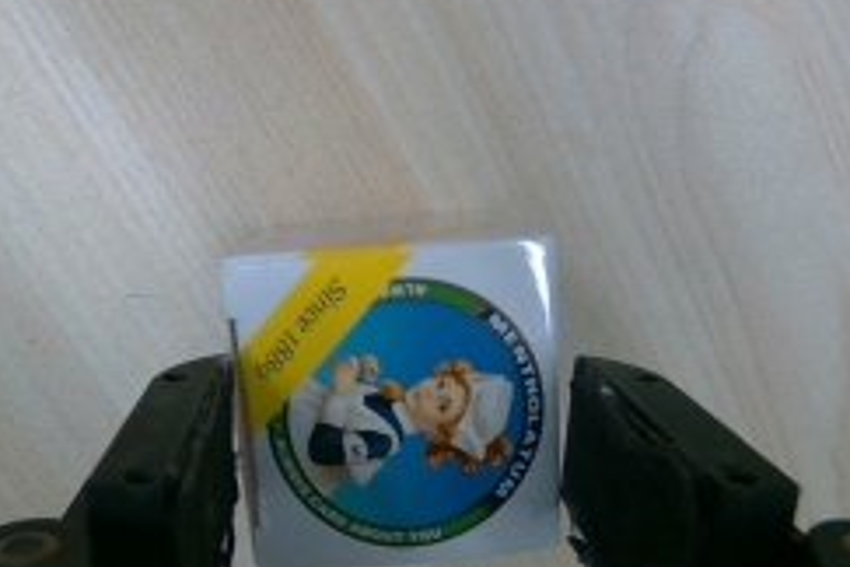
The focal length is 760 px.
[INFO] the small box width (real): 0.04 m
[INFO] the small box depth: 0.09 m
